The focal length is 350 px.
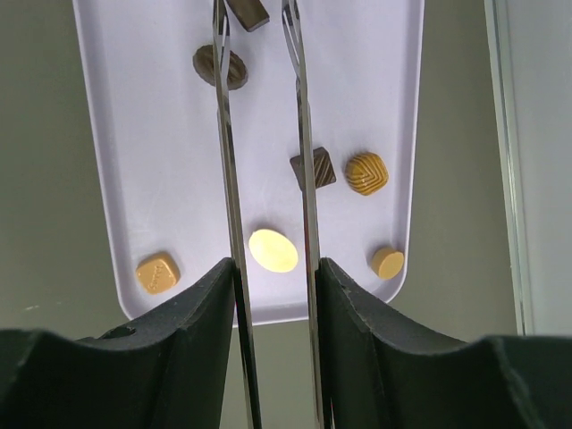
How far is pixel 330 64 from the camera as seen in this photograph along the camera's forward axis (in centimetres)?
24.5

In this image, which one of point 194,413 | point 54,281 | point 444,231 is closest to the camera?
point 194,413

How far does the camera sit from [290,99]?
246 millimetres

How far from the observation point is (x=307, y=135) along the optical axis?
0.828ft

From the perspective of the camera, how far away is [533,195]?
1.005 feet

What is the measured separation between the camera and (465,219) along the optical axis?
298 millimetres

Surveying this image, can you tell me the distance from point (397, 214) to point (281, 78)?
138 mm

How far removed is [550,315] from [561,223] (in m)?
0.109

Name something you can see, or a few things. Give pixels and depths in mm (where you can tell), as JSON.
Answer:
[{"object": "tray", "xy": [134, 134], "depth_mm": 232}, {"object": "chocolates", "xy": [366, 172], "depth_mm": 253}, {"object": "dark chocolate", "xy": [248, 12]}]

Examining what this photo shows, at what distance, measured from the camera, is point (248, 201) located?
25.9cm

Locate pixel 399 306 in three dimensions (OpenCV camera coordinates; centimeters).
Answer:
(10.0, 7.8, 30.7)

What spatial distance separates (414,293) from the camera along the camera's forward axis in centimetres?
30.7

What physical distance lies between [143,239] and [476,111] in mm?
275

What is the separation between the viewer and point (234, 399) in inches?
11.82

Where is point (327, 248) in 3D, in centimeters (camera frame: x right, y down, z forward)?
(3.3, 2.4, 27.9)

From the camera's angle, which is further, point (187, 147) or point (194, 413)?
point (187, 147)

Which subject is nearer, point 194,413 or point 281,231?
point 194,413

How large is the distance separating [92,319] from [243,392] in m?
0.137
